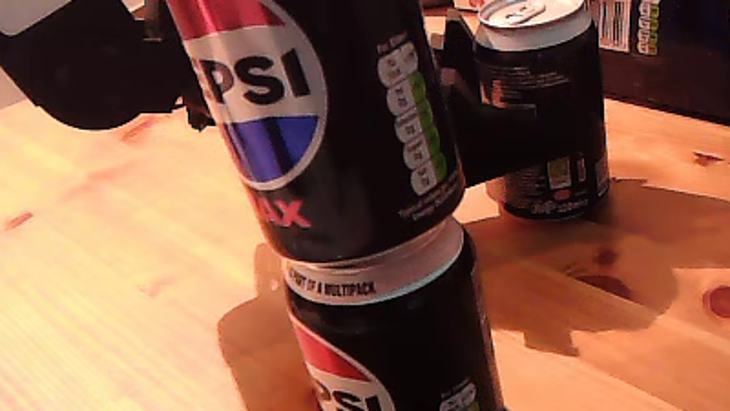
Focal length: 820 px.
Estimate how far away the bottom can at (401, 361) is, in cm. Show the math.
Physical size ~ 6.1 cm
Endpoints: (314, 383), (489, 340)
Apparent size = sqrt((489 - 314)**2 + (383 - 340)**2) = 180 px
Depth = focal length * physical size / apparent size = 820 * 6.1 / 180 = 27.8 cm
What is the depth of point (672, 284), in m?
0.399
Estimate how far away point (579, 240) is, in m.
0.443
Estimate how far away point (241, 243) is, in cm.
49.9
